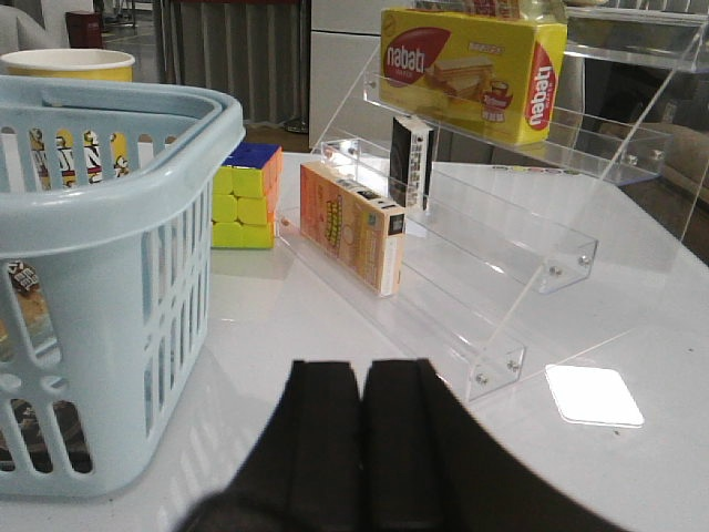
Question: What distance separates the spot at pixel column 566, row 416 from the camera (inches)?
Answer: 14.8

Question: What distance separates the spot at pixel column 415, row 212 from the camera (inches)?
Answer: 19.6

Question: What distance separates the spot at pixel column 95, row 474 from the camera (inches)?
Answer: 11.0

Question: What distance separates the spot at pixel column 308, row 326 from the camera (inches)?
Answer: 17.9

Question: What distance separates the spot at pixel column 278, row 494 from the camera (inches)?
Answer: 2.9

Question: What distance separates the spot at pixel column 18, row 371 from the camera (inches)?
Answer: 9.4

